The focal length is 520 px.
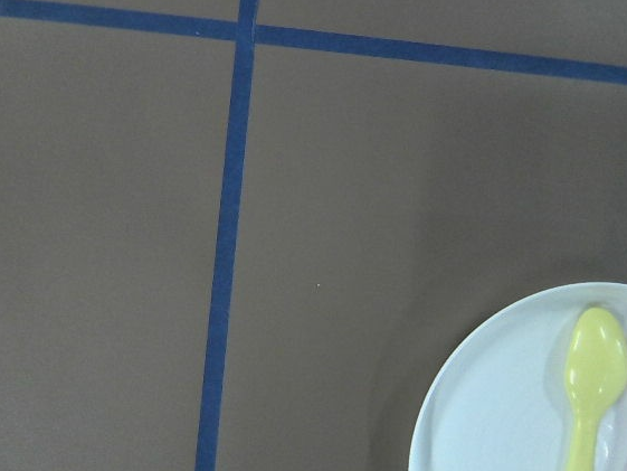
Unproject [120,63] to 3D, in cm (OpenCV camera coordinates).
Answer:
(-9.8, -8.8, 26.5)

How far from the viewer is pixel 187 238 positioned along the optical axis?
267mm

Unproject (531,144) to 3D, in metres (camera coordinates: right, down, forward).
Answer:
(0.115, -0.048, 0.273)

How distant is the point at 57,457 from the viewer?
266 mm

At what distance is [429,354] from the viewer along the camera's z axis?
10.76 inches

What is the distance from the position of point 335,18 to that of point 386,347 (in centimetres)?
17.3

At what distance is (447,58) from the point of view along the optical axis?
27.1 centimetres

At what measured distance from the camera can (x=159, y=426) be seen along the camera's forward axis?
0.879 feet

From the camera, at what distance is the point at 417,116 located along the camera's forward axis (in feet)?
0.89

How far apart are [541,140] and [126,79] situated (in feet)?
0.71

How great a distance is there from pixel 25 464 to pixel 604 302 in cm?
30.7

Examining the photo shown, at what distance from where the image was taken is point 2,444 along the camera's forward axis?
265 mm

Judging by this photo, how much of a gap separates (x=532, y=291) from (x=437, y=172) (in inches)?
3.20

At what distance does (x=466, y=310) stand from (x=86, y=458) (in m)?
0.21

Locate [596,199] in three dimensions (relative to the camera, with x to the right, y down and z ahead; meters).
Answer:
(0.151, -0.019, 0.275)

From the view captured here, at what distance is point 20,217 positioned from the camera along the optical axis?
264 millimetres

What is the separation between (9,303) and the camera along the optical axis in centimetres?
26.4

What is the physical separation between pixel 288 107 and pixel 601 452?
244mm
